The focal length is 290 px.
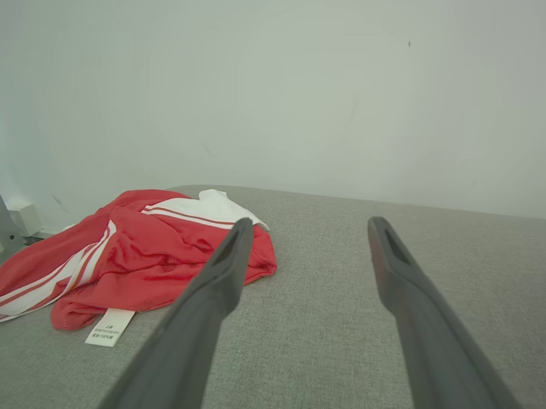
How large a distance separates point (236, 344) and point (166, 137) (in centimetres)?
56.2

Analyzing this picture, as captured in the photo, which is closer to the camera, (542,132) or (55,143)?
(542,132)

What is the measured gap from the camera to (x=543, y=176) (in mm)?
505

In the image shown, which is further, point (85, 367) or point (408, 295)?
point (85, 367)

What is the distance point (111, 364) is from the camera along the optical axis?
219mm

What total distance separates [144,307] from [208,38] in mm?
515

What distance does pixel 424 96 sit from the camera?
1.681 ft

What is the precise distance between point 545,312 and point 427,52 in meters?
0.45

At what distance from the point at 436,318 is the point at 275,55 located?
0.58m

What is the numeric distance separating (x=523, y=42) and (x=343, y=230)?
46.3cm

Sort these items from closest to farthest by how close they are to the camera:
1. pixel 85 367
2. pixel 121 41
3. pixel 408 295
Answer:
1. pixel 408 295
2. pixel 85 367
3. pixel 121 41

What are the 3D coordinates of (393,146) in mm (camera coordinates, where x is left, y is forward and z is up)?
(-244, 559, 118)

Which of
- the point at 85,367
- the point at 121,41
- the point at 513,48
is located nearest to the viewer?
the point at 85,367

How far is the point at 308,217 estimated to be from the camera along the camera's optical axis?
1.293ft

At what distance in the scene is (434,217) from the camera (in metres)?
0.40

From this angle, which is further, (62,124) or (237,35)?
(62,124)

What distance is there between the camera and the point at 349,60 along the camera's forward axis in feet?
1.72

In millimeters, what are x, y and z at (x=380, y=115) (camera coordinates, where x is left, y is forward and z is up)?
(-209, 544, 174)

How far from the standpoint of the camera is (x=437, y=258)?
0.30 m

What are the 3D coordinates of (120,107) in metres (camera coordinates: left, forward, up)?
(0.331, 0.676, 0.212)

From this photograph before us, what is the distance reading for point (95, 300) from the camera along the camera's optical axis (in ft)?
0.84

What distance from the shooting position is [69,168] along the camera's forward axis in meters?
0.78

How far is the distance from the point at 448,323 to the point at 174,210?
338 millimetres
